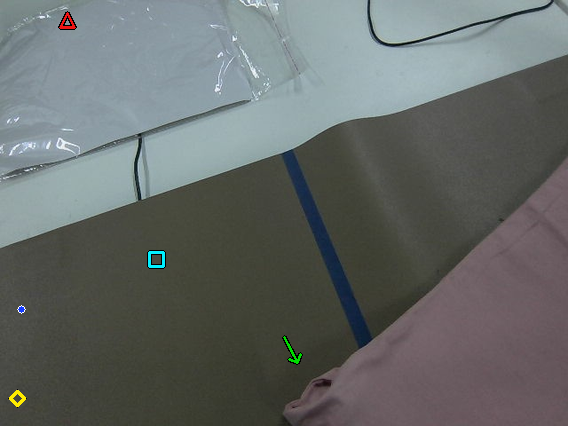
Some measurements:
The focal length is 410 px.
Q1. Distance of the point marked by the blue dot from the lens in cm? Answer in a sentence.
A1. The range from the camera to the point marked by the blue dot is 30.6 cm.

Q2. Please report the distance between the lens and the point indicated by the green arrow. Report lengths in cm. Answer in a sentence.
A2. Judging by eye, the point indicated by the green arrow is 26.3 cm from the camera.

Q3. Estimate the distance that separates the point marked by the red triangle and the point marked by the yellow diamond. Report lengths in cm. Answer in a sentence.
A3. The direct distance between the point marked by the red triangle and the point marked by the yellow diamond works out to 55.8 cm.

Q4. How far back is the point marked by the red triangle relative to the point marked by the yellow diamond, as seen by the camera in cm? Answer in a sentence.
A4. In this image, the point marked by the red triangle is behind the point marked by the yellow diamond by roughly 34.2 cm.

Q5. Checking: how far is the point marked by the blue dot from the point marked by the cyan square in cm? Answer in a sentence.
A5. From the point marked by the blue dot to the point marked by the cyan square it is 10.6 cm.

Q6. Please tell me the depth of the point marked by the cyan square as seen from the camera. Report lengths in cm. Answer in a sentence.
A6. In camera coordinates, the point marked by the cyan square has a depth of 31.0 cm.

